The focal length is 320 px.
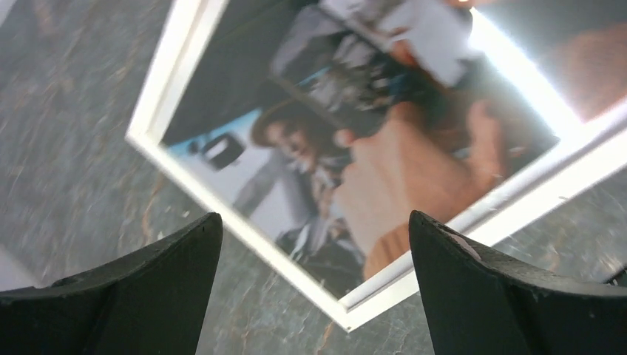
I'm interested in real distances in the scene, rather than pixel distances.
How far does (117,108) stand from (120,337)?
1.268 ft

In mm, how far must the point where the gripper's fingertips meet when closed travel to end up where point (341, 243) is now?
182

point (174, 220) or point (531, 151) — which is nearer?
point (531, 151)

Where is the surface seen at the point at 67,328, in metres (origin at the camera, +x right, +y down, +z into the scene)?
(-0.046, 0.027, 0.058)

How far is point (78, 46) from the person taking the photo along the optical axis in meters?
0.38

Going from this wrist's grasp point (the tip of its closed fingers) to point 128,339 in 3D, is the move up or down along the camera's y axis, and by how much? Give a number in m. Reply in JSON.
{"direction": "down", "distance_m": 0.020}

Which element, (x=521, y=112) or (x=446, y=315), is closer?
(x=446, y=315)

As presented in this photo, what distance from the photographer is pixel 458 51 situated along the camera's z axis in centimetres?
24.7

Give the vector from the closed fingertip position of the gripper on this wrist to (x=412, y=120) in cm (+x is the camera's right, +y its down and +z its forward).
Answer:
(8.2, -6.8, 12.1)

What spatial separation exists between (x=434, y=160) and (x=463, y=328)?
0.665ft

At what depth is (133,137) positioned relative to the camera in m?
0.38

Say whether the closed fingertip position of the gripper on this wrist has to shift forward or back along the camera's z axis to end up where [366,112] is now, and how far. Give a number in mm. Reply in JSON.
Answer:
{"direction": "forward", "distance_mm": 127}

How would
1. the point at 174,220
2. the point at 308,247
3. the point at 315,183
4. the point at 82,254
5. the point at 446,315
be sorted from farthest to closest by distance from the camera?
1. the point at 82,254
2. the point at 174,220
3. the point at 308,247
4. the point at 315,183
5. the point at 446,315

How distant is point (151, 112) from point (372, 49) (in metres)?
0.25

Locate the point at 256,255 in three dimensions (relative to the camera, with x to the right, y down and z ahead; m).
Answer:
(-0.074, 0.093, 0.385)

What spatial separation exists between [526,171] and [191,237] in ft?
0.89

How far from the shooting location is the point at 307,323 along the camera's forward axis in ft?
1.27

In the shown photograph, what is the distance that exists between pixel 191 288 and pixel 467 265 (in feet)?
0.30

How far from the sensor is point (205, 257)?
126 millimetres

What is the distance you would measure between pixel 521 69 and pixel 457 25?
61 mm

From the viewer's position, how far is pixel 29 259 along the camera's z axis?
43.1 centimetres

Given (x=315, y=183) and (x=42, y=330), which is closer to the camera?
(x=42, y=330)

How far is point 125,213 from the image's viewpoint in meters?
0.40

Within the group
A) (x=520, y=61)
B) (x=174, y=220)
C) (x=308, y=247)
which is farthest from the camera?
(x=174, y=220)

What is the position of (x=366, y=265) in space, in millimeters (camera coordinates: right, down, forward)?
(48, 88, 324)

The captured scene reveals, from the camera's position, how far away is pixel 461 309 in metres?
0.09

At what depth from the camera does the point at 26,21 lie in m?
0.38
